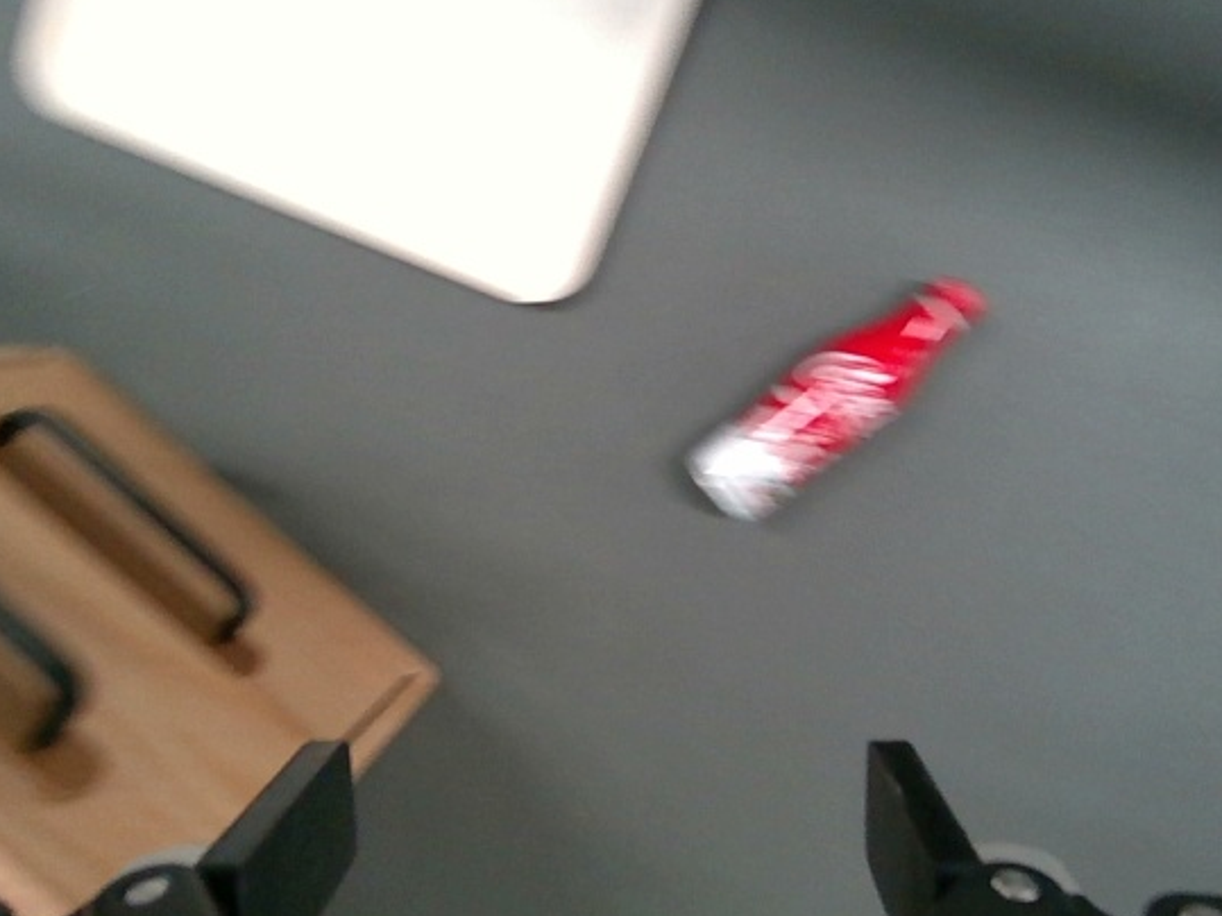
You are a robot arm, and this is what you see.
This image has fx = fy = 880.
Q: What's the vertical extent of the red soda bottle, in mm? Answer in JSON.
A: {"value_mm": 40}
